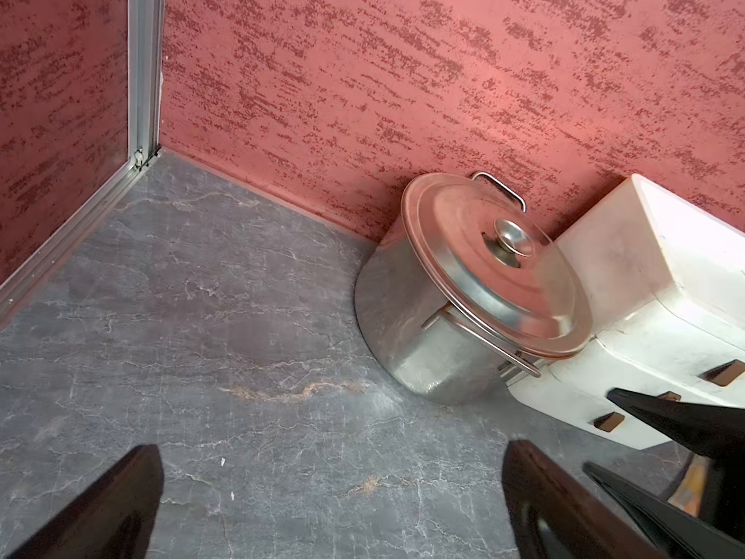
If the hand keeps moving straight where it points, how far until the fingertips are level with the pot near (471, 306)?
Roughly 9.5 inches.
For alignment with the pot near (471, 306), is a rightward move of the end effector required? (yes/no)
Yes.
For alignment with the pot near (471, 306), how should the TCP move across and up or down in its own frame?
Right: 5.6 inches and down: 4.6 inches.
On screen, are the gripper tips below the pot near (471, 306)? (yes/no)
Yes.
